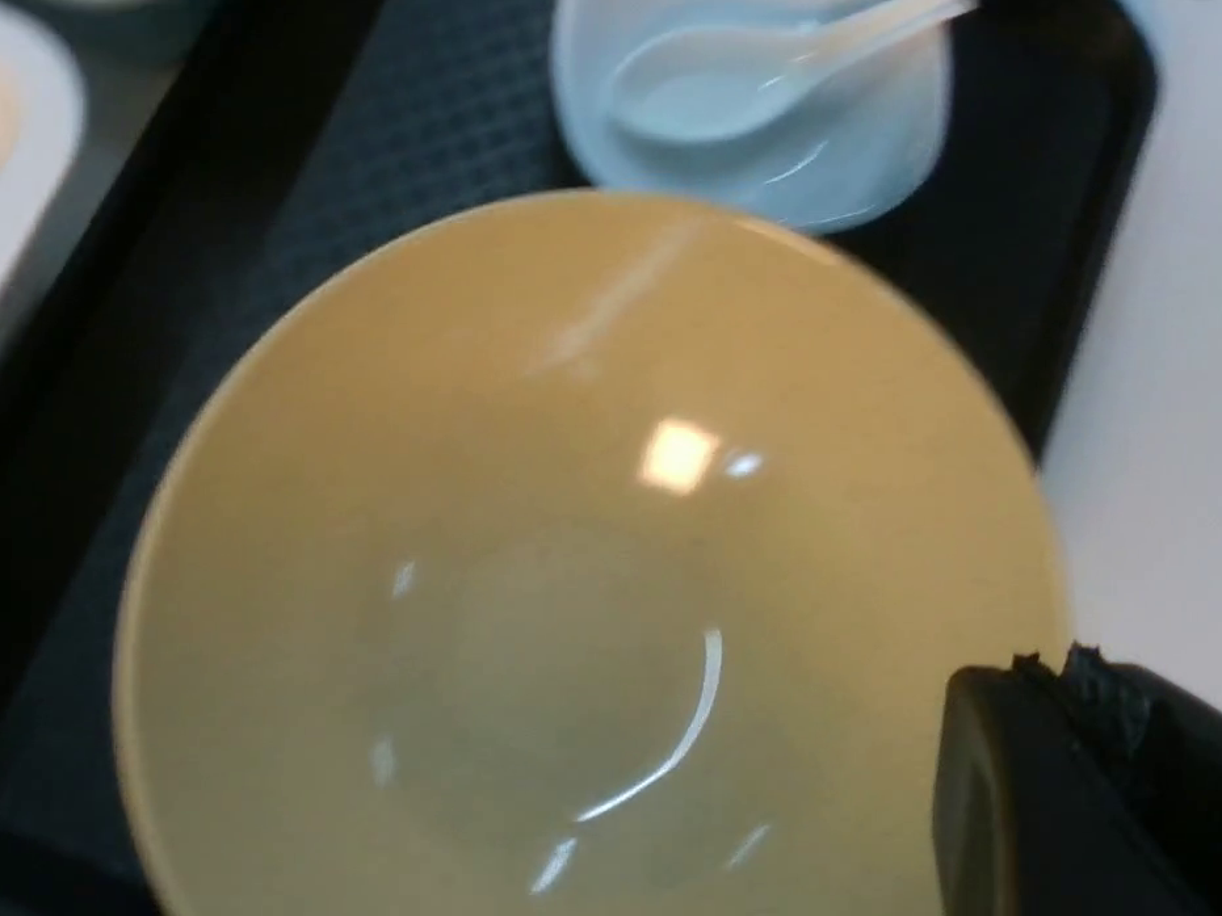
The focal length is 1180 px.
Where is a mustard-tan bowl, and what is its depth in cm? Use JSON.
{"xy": [546, 563], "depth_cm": 36.6}
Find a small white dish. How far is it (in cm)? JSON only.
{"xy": [874, 141], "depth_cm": 40.8}
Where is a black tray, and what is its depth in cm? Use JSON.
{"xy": [389, 116], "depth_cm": 41.1}
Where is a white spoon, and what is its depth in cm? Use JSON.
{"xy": [704, 91], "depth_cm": 41.3}
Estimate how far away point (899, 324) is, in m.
0.313
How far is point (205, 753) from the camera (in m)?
0.280
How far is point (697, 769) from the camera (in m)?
0.342
